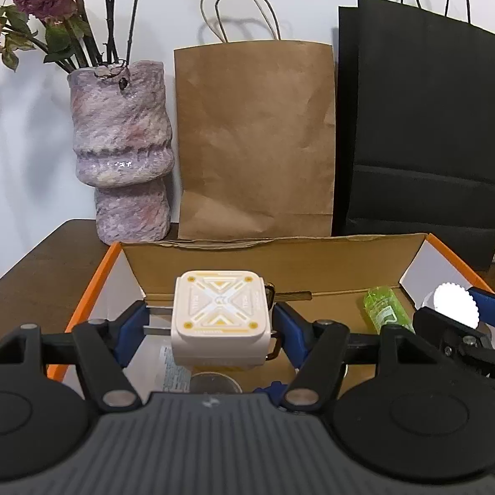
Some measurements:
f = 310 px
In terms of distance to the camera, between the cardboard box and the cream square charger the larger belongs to the cardboard box.
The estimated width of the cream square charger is 4 centimetres.
